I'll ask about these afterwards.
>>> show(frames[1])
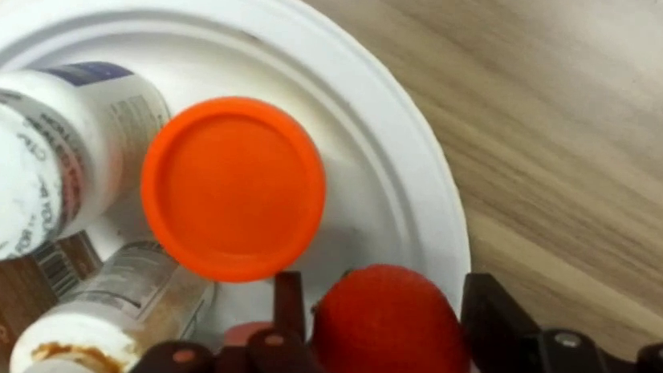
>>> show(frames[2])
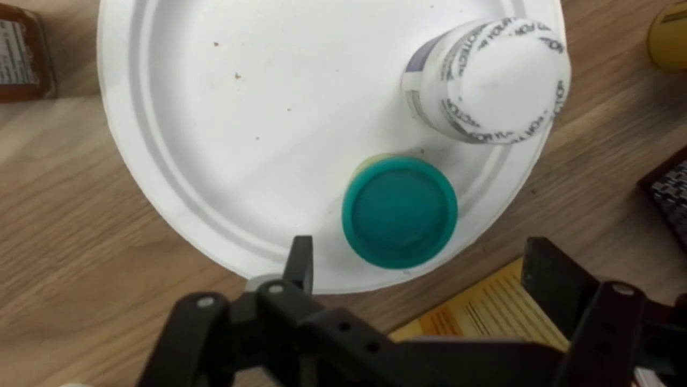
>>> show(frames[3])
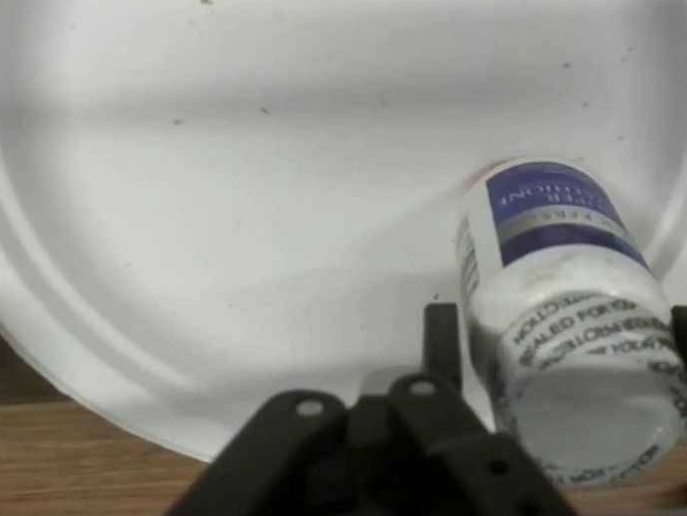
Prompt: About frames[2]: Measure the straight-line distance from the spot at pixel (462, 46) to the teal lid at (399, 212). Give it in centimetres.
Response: 7 cm

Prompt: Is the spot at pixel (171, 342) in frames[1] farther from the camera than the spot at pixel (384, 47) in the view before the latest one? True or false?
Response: false

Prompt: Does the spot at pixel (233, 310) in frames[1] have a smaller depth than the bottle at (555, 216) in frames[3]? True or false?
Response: false

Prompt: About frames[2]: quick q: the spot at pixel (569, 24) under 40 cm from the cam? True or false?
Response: true

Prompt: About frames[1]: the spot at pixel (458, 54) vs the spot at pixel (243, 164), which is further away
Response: the spot at pixel (458, 54)

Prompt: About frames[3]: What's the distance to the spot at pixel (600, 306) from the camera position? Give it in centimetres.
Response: 14 cm

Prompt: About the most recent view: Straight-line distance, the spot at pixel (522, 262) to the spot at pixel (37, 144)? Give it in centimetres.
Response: 13 cm

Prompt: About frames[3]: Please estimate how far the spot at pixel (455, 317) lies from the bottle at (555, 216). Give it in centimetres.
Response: 4 cm

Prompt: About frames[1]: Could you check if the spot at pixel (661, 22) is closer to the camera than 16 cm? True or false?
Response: false

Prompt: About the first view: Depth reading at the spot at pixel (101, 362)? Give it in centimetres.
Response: 14 cm

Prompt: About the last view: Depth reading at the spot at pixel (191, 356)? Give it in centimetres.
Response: 23 cm

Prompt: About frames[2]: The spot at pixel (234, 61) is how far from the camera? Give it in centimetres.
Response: 20 cm

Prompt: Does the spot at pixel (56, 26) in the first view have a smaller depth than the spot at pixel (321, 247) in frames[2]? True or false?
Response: true

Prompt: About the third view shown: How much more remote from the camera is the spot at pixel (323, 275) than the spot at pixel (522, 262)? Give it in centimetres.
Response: 7 cm

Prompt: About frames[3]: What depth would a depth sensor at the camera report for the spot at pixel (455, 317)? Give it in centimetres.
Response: 15 cm

